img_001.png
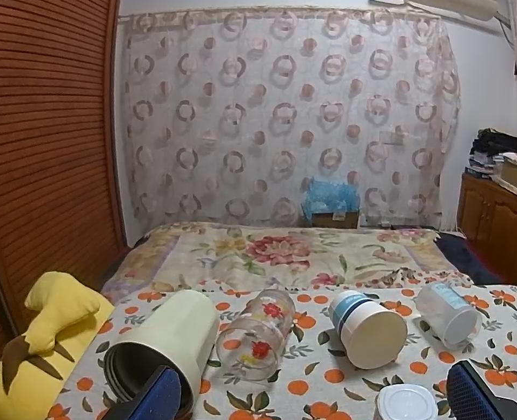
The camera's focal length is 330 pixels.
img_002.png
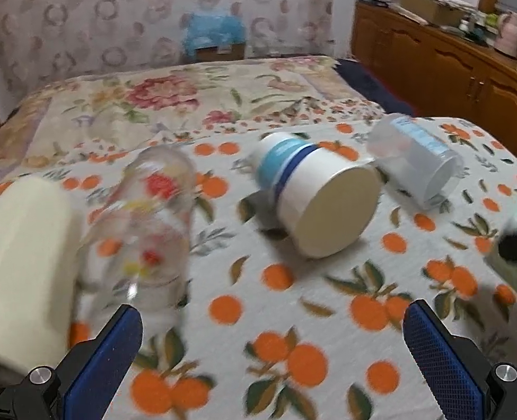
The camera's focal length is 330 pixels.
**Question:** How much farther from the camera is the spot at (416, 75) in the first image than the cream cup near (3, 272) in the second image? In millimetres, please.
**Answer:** 1841 mm.

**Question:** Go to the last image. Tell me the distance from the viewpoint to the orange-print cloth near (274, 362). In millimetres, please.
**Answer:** Around 171 mm.

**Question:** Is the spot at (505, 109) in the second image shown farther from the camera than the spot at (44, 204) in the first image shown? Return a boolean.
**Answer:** True

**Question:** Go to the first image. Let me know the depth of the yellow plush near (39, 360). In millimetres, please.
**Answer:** Around 448 mm.

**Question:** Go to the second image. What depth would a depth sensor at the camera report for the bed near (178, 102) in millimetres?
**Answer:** Around 1020 mm.

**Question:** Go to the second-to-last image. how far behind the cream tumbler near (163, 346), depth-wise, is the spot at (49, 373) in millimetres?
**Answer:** Around 194 mm.

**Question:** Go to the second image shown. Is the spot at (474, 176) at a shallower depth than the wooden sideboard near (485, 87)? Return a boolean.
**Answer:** True

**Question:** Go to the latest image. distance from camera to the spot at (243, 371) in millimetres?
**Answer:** Around 167 mm.

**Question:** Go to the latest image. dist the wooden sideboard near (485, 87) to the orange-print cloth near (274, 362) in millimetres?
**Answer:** Around 1526 mm.

